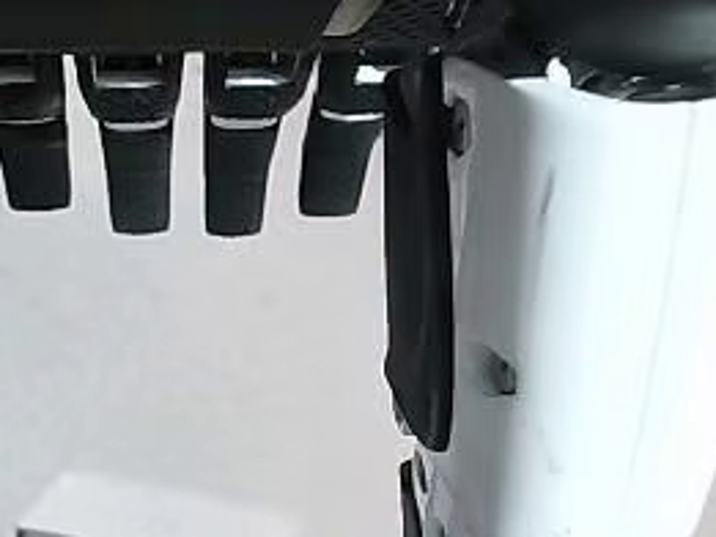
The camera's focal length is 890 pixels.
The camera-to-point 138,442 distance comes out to 0.69 m.
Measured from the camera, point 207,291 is 0.76 m away.
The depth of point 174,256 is 0.73 m.
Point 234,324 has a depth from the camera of 0.78 m.
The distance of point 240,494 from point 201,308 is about 0.17 m.
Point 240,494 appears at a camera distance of 0.77 m.
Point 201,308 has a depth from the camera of 0.75 m.
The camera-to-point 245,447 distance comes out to 0.78 m.
